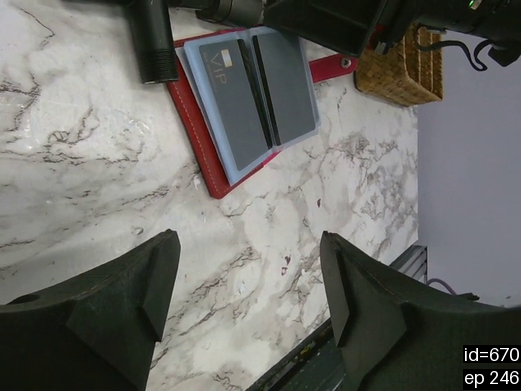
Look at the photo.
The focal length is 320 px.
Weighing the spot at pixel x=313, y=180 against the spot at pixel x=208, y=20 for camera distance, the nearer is the spot at pixel x=208, y=20.
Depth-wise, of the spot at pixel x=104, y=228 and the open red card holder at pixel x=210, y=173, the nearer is the spot at pixel x=104, y=228.
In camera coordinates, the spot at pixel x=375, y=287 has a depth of 3 in.
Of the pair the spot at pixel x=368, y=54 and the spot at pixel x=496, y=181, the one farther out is the spot at pixel x=496, y=181.
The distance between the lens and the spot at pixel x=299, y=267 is 13 in.
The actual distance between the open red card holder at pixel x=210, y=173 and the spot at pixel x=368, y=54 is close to 12 in.
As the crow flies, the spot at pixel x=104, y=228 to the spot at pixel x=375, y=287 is 6 in.
